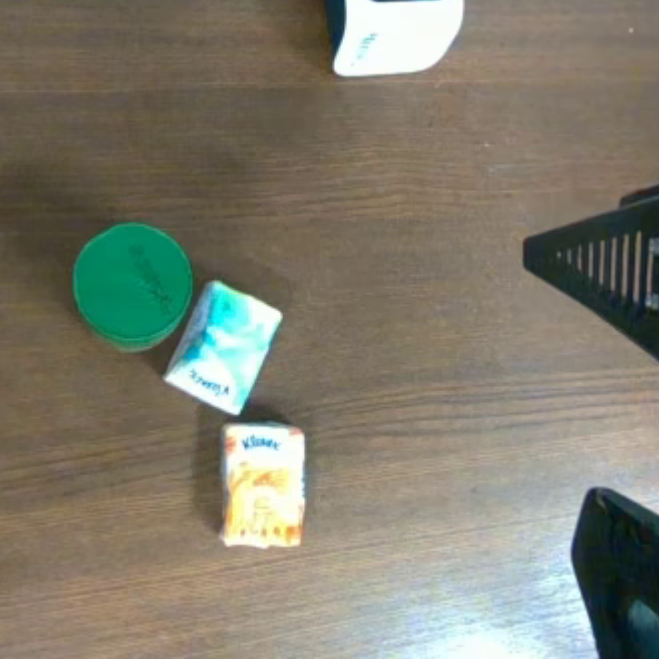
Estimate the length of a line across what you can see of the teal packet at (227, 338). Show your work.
Actual size ≈ 7.5 cm
Edge pixels: (200, 400), (247, 294)
Size in the image = √((247 - 200)² + (400 - 294)²) = 116 px
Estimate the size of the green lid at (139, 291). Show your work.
Actual size ≈ 6.7 cm
Edge pixels: (90, 242), (175, 327)
Size in the image = √((175 - 90)² + (327 - 242)²) = 120 px
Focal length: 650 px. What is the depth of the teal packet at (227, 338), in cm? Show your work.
Depth = focal length · actual size / size in the image = 650 · 7.5 / 116 = 42.0 cm
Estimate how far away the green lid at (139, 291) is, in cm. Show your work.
Depth = focal length · actual size / size in the image = 650 · 6.7 / 120 = 36.3 cm
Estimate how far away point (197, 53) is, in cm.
48.1
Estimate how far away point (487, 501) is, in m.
0.472
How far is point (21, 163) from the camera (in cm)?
44.2
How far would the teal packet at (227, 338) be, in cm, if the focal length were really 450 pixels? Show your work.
Depth = focal length · actual size / size in the image = 450 · 7.5 / 116 = 29.1 cm
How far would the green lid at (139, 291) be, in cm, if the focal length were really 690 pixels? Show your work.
Depth = focal length · actual size / size in the image = 690 · 6.7 / 120 = 38.5 cm
